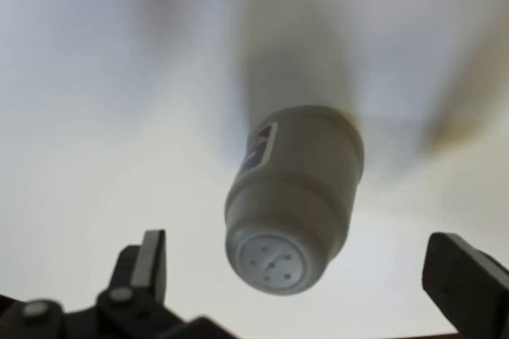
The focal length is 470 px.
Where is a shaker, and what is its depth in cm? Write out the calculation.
Position in the image: (301, 170)
Edges: (233, 184), (351, 213)
Span in the image = sqrt((351 - 233)^2 + (213 - 184)^2) = 122 px
Real span ≈ 3.9 cm
Depth = focal length * real span / span in the image = 470 * 3.9 / 122 = 15.0 cm
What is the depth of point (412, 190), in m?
0.199
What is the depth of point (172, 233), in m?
0.249
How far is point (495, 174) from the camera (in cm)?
18.6
